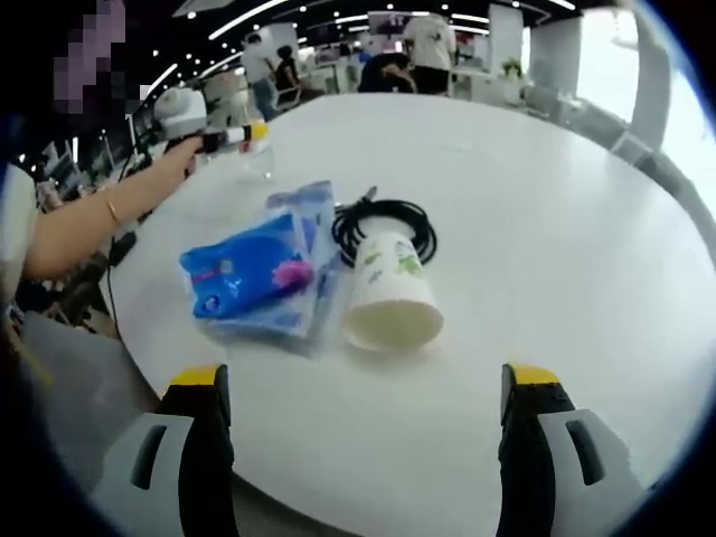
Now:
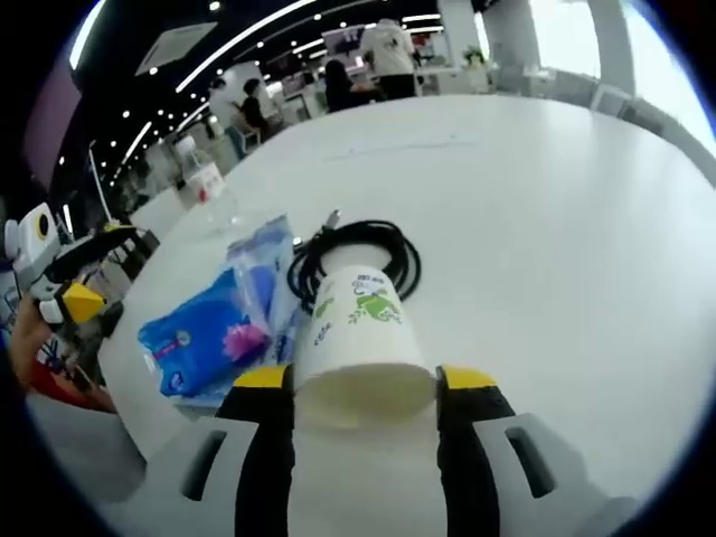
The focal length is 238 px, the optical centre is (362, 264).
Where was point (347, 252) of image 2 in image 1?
[380, 221]
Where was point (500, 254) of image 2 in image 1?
[498, 250]
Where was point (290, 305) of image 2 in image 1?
[328, 254]
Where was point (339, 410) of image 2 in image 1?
[386, 322]
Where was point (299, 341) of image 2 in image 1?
[336, 282]
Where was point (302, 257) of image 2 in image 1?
[342, 218]
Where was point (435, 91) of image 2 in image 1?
[467, 91]
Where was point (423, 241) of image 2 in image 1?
[442, 226]
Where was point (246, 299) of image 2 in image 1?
[302, 240]
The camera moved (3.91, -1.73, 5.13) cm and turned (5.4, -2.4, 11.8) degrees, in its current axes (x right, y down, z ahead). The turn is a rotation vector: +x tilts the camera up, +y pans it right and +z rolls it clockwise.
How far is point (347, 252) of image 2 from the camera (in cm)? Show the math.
Match in image 1: (380, 221)
Lens distortion: small
Corrected for the turn = (380, 221) rotated by (-5.4, 2.4, -11.8) degrees = (383, 240)
Parallax in x = 383 - 347 = 36 px
Pixels from centre = 383 - 362 = 21 px
Depth = (focal length · move right - pixels from centre · move ahead) / parallax = (238 · 3.91 - 21 · 5.13) / 36 = (930.58 - 107.73) / 36 = 822.85 / 36 = 22.9 cm
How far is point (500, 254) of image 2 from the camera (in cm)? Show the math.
Match in image 1: (498, 250)
Lens distortion: too large to triangulate
Estimated depth ≈ 17.8 cm
